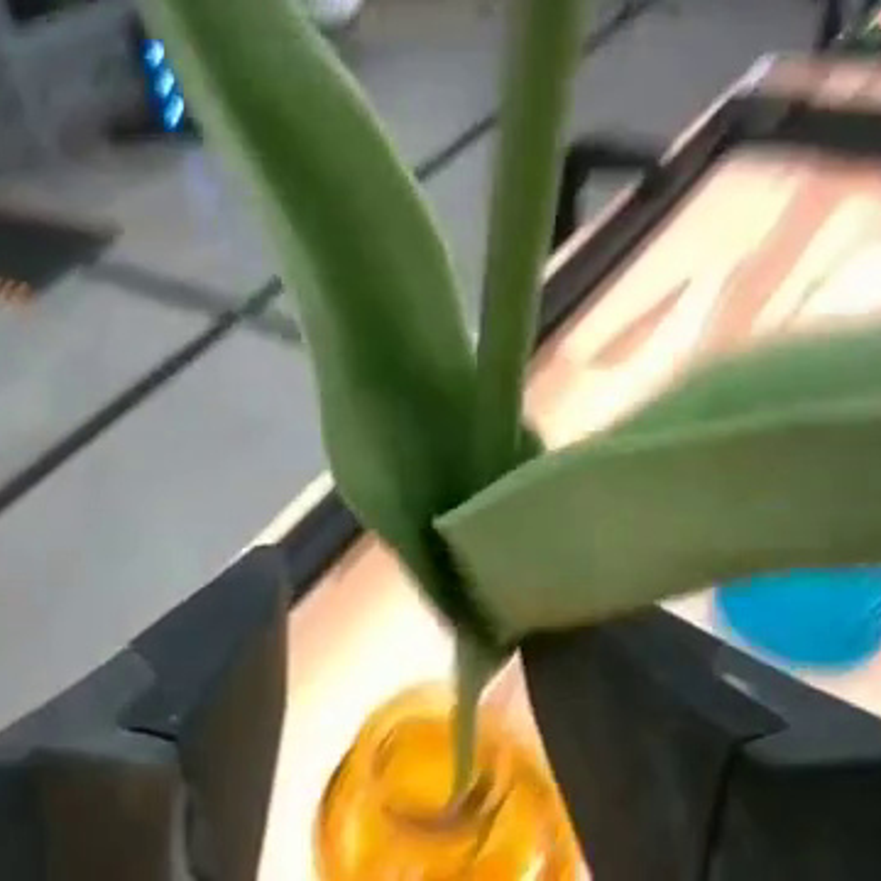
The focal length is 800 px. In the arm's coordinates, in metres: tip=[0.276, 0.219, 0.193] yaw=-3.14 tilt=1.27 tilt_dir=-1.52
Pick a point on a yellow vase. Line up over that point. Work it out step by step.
Yellow vase: pixel (395, 835)
Spot straight below the gripper: (401, 586)
Error right in the picture ≈ -0.010 m
Error up in the picture ≈ 0.011 m (measured parallel to the ground, though from here the point appears below the landing spot)
Picture right, in the arm's axes = (cos(yaw), sin(yaw)) = (cos(-3.14), sin(-3.14)) = (-1.000, -0.002)
Picture up, in the arm's axes = (-sin(yaw), cos(yaw)) = (0.002, -1.000)
Move = error right · picture right + error up · picture up = -0.010 · (-1.000, -0.002) + 0.011 · (0.002, -1.000) = (0.010, -0.011) m
New position = tip + move = (0.276, 0.219) + (0.010, -0.011) = (0.286, 0.208) m
Length of the move = √(0.010² + (-0.011)²) = 0.015 m
Lined up already (within 0.02 m)? 0.015 < 0.02, so yes
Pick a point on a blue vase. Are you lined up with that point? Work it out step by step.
Blue vase: pixel (813, 615)
Spot straight below the gripper: (401, 586)
Error right in the picture ≈ 0.137 m
Error up in the picture ≈ 0.111 m (measured parallel to the ground, though from here the point appears below the landing spot)
Picture right, in the arm's axes = (cos(yaw), sin(yaw)) = (cos(-3.14), sin(-3.14)) = (-1.000, -0.002)
Picture up, in the arm's axes = (-sin(yaw), cos(yaw)) = (0.002, -1.000)
Move = error right · picture right + error up · picture up = 0.137 · (-1.000, -0.002) + 0.111 · (0.002, -1.000) = (-0.137, -0.111) m
New position = tip + move = (0.276, 0.219) + (-0.137, -0.111) = (0.139, 0.108) m
Length of the move = √((-0.137)² + (-0.111)²) = 0.176 m
Lined up (within 0.02 m)? 0.176 ≥ 0.02, so no
